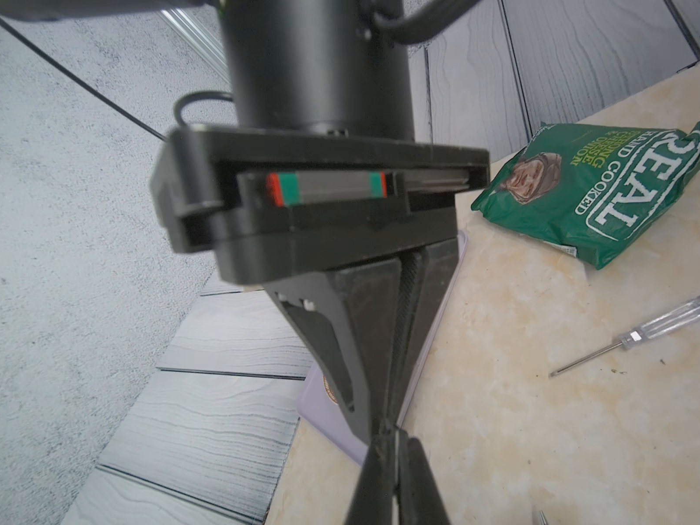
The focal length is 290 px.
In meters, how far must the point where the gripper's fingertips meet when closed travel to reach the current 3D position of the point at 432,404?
0.296

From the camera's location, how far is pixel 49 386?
0.555m

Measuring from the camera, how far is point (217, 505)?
17.74 inches

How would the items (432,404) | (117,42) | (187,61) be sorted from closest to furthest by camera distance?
(432,404) → (117,42) → (187,61)

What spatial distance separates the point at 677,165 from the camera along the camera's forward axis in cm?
25.7

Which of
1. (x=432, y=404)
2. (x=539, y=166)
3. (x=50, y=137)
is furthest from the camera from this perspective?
(x=50, y=137)

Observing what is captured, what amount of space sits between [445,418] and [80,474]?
2.116 ft

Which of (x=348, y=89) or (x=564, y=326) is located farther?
(x=564, y=326)

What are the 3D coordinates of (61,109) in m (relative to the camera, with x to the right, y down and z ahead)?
(-0.535, -0.267, 0.640)

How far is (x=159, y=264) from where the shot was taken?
709mm

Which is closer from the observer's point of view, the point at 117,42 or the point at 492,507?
the point at 492,507

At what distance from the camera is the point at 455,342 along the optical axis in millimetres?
371

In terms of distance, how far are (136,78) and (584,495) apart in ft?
3.173

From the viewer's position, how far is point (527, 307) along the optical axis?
0.326m

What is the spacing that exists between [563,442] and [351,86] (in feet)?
1.038

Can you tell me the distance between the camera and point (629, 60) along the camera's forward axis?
39.6 centimetres

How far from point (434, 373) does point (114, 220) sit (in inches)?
26.89

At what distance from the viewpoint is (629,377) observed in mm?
226

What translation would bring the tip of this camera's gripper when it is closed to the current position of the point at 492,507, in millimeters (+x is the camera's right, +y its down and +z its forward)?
(122, 160, 158)

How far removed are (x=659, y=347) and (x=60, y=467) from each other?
85.6cm

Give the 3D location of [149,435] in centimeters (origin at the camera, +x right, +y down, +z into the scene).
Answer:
(-34.0, 27.8, 53.7)

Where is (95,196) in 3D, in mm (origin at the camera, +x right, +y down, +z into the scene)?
(-489, -119, 647)

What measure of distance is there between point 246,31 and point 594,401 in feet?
1.107

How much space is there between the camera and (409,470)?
7.1cm

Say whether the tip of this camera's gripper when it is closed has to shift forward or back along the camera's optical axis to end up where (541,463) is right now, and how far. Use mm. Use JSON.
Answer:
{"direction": "forward", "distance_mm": 148}

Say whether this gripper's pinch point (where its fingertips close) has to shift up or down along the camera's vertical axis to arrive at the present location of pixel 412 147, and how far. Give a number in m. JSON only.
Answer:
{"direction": "up", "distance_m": 0.082}
